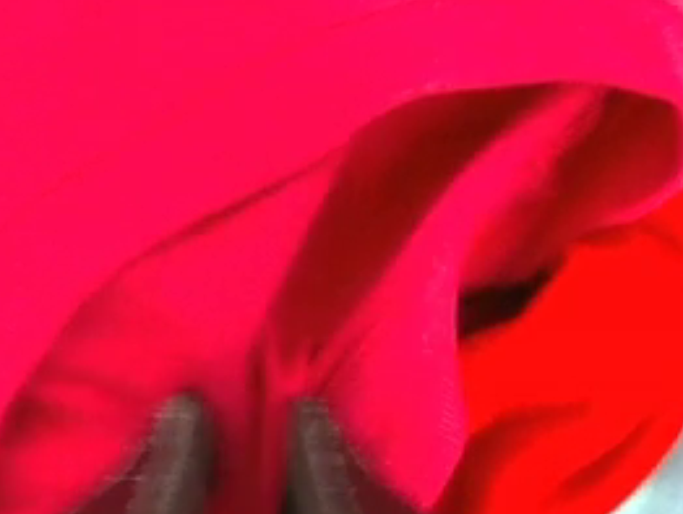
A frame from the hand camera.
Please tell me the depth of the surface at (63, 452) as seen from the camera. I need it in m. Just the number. 0.132
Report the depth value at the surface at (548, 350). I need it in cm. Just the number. 16.2
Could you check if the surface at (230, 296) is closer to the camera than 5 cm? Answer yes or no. no
